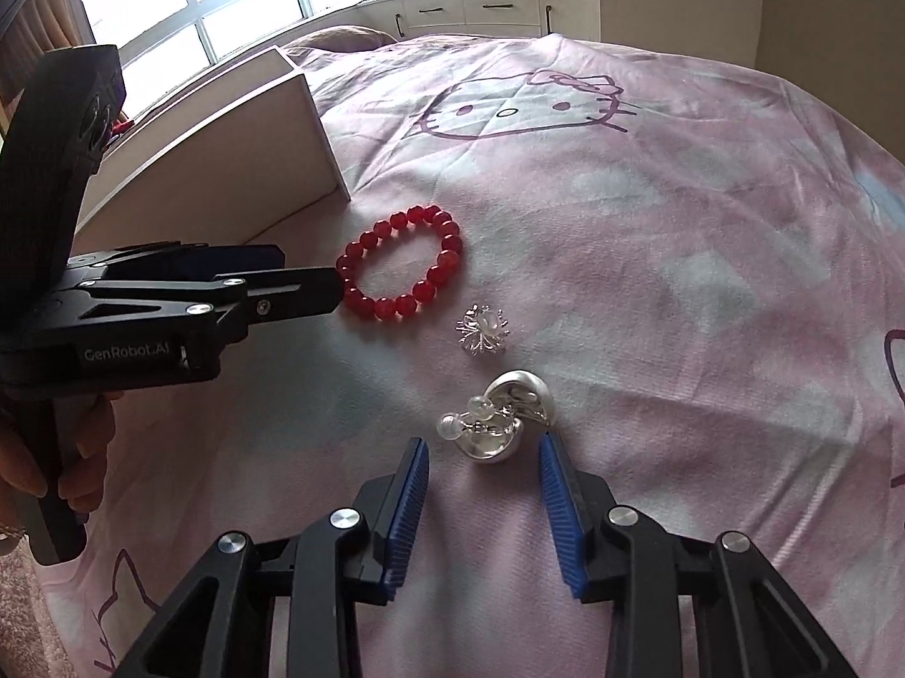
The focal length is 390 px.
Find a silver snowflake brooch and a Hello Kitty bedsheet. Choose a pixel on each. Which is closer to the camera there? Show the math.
Silver snowflake brooch: pixel (483, 330), depth ≈ 14.8 cm
Hello Kitty bedsheet: pixel (746, 310), depth ≈ 12.4 cm
Compare the depths: 12.4 < 14.8
Closer to the camera: Hello Kitty bedsheet
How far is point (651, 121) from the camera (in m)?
0.20
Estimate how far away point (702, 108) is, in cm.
20.5
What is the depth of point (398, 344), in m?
0.16
